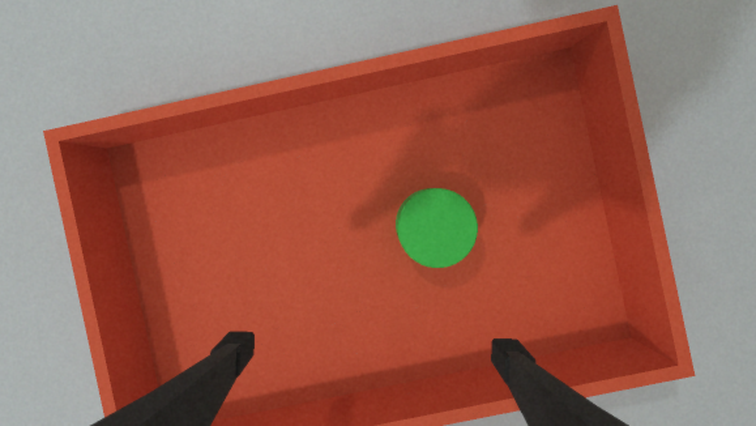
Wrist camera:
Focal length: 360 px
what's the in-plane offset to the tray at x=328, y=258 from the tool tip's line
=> 28 millimetres left; 15 millimetres up
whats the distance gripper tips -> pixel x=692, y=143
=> 231 millimetres
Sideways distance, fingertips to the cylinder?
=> 35 millimetres right
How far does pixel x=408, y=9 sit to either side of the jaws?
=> 21 millimetres right
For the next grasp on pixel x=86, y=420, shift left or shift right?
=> Left
